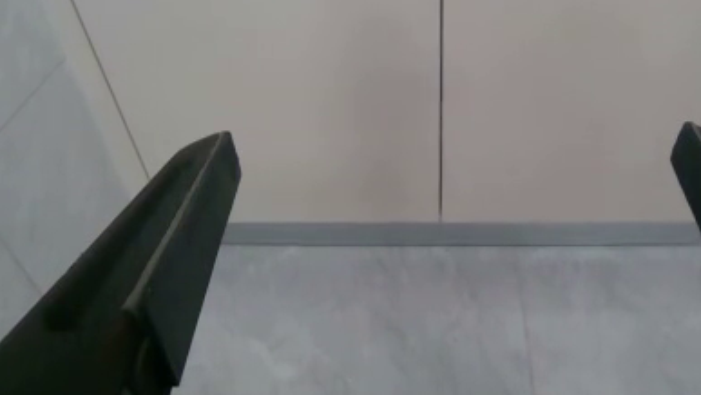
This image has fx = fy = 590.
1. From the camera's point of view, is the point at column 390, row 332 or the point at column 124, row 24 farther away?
point at column 390, row 332
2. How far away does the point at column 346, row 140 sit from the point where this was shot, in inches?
31.3
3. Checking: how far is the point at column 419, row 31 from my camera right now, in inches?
26.2
